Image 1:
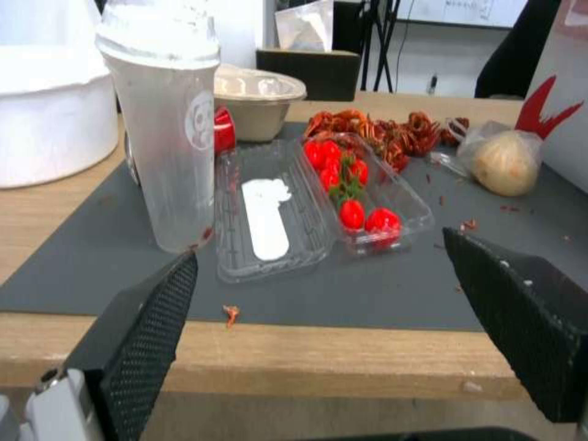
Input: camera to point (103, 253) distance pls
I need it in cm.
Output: 27.4
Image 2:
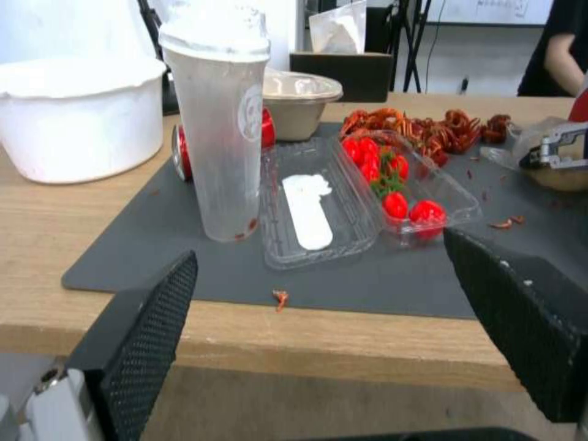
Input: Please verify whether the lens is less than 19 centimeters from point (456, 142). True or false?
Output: False
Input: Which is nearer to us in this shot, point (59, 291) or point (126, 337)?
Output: point (126, 337)
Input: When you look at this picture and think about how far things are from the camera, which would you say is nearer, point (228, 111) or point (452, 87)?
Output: point (228, 111)
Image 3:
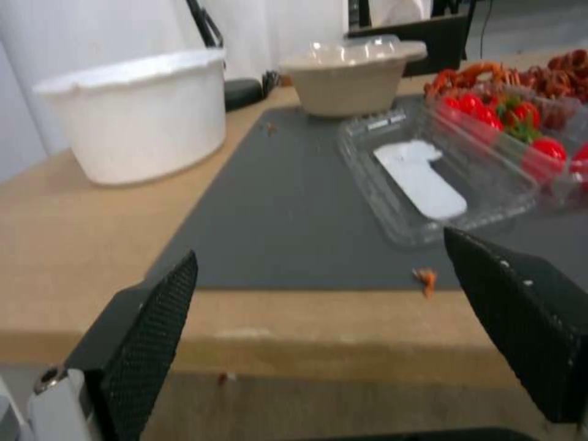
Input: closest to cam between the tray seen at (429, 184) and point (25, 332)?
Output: point (25, 332)
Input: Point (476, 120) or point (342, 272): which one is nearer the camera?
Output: point (342, 272)
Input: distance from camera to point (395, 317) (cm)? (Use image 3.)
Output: 16.3
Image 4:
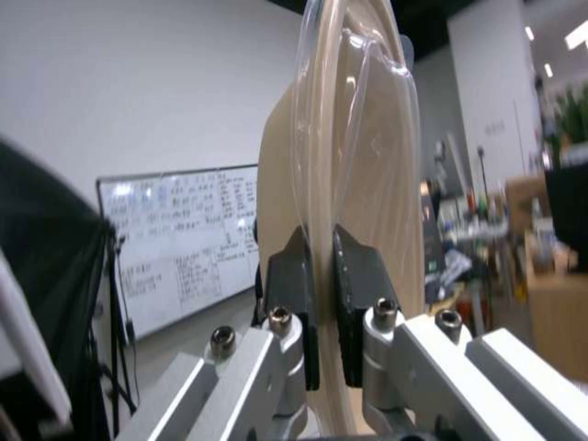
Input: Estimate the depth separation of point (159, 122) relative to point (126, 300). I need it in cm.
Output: 40.5
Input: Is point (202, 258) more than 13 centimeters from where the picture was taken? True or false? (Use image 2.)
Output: True
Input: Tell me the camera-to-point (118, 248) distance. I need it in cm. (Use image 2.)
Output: 28.3
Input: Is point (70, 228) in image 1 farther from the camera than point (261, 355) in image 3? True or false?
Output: True
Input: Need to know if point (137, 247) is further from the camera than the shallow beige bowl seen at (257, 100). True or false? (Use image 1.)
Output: False
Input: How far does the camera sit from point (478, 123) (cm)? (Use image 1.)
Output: 62.9
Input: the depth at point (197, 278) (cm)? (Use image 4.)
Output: 256.1
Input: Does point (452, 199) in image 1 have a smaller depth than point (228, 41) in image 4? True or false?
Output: True
